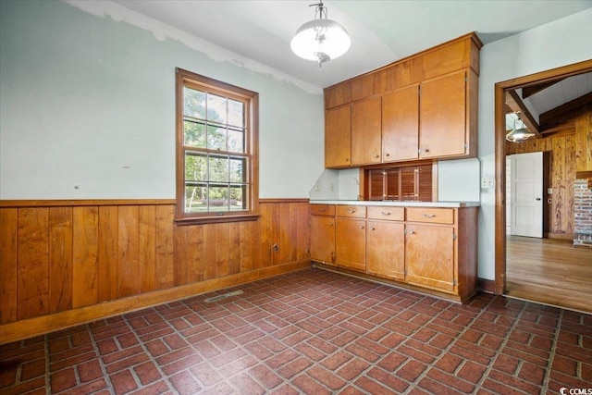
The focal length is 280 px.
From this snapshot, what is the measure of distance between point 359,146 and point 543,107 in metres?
5.37

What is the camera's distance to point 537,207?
6754 mm

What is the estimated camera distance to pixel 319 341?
200 centimetres

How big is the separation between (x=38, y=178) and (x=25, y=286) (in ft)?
2.60

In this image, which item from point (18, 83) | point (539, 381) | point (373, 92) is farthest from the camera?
point (373, 92)

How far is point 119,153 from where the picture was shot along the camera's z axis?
249cm

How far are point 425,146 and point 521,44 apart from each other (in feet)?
4.18

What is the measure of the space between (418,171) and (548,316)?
1925 millimetres

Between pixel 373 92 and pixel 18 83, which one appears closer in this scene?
pixel 18 83

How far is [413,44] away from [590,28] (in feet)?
4.73

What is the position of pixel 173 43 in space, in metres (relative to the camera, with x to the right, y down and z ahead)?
(-1.21, -1.52, 2.80)

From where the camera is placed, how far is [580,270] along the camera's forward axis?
3.77 metres

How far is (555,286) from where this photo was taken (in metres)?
3.12

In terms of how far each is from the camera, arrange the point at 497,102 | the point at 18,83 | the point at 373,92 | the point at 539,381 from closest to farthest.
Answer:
the point at 539,381
the point at 18,83
the point at 497,102
the point at 373,92

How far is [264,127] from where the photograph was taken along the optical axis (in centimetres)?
356

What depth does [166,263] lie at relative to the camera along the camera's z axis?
2.75 metres

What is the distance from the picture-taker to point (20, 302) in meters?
2.06

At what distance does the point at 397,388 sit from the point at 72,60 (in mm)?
3224

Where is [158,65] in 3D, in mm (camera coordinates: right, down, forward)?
(-1313, -1264, 2709)

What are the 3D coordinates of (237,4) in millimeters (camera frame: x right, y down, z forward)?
(-498, -1640, 2404)

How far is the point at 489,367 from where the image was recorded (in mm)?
1683

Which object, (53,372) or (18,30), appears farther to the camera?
(18,30)
